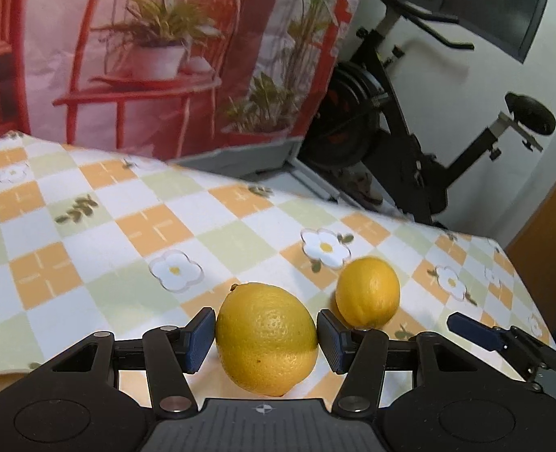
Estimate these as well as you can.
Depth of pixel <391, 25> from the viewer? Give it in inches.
Approximately 37.2 in.
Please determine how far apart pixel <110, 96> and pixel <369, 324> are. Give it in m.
Close to 0.689 m.
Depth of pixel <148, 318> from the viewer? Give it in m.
It's roughly 0.197 m from the lens.
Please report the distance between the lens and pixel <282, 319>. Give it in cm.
12.9 cm or so.
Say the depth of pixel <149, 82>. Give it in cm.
That's 62.5 cm.
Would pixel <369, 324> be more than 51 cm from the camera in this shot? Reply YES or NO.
NO
